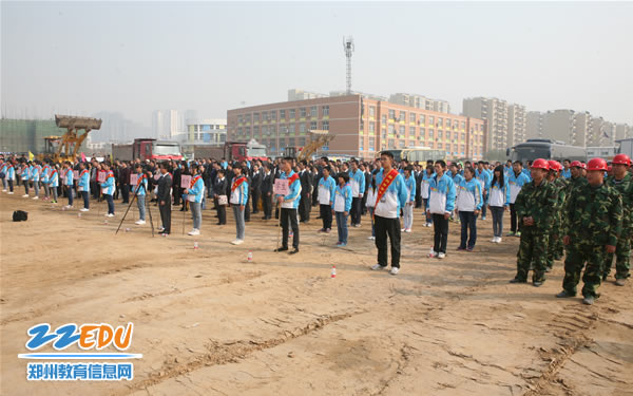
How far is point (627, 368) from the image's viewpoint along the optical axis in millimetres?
4465

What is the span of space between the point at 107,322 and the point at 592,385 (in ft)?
18.0

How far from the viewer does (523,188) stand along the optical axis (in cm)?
754

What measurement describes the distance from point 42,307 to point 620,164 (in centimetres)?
956

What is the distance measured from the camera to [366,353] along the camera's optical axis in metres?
4.73

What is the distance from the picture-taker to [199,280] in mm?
7465

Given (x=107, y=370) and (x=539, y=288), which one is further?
(x=539, y=288)

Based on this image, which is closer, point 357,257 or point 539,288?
point 539,288

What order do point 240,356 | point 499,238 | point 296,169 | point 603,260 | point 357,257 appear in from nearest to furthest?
point 240,356 → point 603,260 → point 357,257 → point 499,238 → point 296,169

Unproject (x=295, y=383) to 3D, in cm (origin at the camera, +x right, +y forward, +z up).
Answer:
(-19, 405, -176)

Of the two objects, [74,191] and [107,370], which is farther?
[74,191]

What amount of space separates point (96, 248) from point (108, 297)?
4329mm

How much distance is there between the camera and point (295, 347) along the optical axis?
4840 mm

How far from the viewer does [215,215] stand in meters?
17.0

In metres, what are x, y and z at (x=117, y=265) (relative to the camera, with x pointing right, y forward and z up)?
(-3.99, 8.59, -1.35)

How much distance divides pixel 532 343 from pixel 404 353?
158 cm

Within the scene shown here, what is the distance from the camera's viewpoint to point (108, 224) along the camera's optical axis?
14297 mm

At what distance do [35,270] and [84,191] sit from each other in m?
10.6

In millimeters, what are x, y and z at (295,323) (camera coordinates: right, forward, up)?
(-266, 5551, -1625)

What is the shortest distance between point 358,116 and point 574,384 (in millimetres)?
72259

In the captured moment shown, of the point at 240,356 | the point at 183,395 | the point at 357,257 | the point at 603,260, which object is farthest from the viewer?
the point at 357,257

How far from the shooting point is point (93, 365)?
14.3 ft

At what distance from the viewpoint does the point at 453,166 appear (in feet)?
39.5
